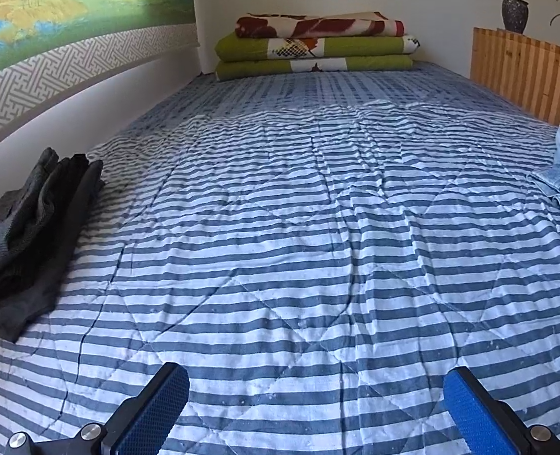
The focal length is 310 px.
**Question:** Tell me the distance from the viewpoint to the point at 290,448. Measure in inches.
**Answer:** 6.4 inches.

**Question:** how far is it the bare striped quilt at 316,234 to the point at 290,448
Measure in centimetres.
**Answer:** 21.1 centimetres.

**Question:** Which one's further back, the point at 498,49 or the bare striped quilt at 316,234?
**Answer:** The point at 498,49.

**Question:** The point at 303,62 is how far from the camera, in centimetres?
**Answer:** 121.1 centimetres.

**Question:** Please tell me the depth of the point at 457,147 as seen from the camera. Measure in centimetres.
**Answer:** 46.4 centimetres.

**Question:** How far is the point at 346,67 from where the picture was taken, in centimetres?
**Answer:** 118.9 centimetres.

